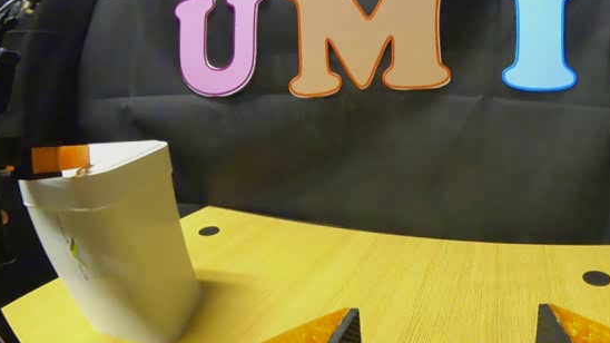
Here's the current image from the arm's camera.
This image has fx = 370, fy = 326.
Q: How far do you reckon the desktop at (426,303) is from point (292,111)?
A: 57.3 cm.
Q: Judging from the image, how far is point (520,221) from point (375,302)?
A: 42.5 cm.
Q: Checking: how far is the desktop at (426,303) from my camera right now?
A: 48.7 cm.
Q: depth check: point (262,68) vs point (603,204), which is farther
A: Point (262,68).
Q: Depth estimate for point (532,160), please.
A: 65.6 cm.
Q: Range to point (283,266)?
A: 66.0 cm.
